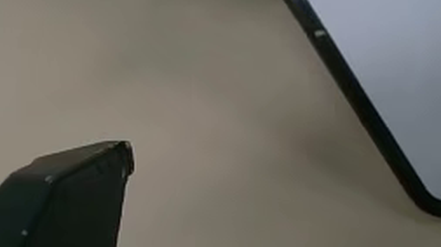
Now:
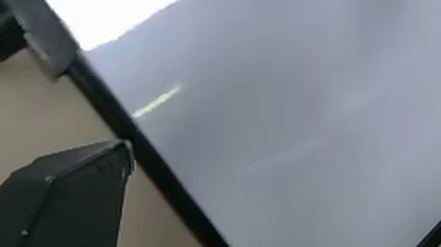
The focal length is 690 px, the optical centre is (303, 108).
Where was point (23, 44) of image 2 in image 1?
out of view
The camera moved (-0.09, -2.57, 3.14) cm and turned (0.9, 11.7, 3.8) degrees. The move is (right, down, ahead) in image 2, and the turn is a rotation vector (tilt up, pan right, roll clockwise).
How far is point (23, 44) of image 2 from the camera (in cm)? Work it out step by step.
Match in image 1: out of view, so can't triangulate
Estimated depth ≈ 12.9 cm
